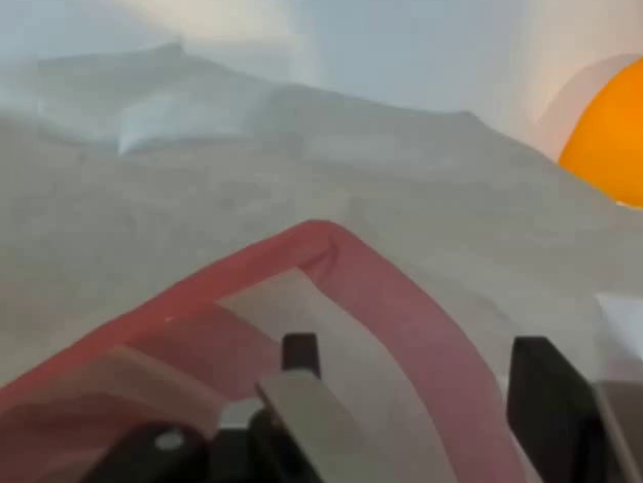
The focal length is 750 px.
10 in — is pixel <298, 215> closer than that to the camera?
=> Yes.
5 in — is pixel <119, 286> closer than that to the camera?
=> No.
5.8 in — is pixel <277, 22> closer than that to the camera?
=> No.
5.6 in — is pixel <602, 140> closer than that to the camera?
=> No.
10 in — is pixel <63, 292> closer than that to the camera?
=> Yes.
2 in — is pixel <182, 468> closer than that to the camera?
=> No.
